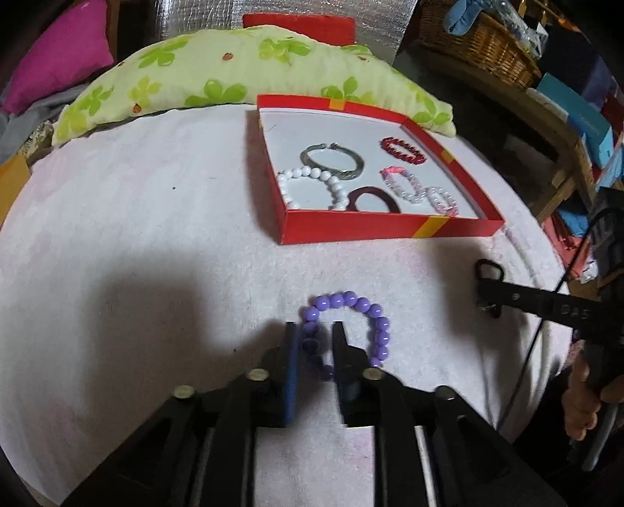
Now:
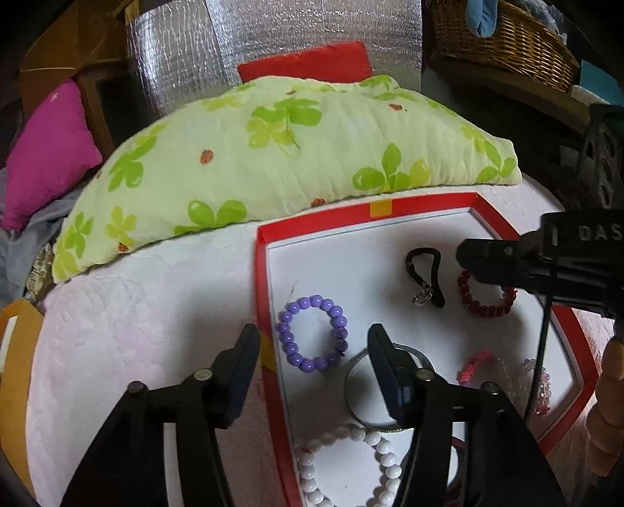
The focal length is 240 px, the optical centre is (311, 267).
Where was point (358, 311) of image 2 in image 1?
[315, 136]
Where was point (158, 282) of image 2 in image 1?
[169, 124]
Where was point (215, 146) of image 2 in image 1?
[235, 52]
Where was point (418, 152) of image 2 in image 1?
[371, 87]
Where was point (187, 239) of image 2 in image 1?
[193, 109]
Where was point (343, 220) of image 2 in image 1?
[311, 105]
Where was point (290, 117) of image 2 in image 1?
[288, 49]
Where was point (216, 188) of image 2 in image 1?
[229, 75]
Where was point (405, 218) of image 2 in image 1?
[352, 116]
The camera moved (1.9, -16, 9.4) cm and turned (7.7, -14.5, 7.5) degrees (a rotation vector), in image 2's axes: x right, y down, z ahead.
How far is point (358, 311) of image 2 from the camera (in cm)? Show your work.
Same point in image 1: (315, 136)
Lens distortion: too large to triangulate
Depth by eye ≈ 17.8 cm
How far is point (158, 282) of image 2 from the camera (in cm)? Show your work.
Same point in image 1: (169, 124)
Lens distortion: too large to triangulate
Depth by eye ≈ 22.9 cm
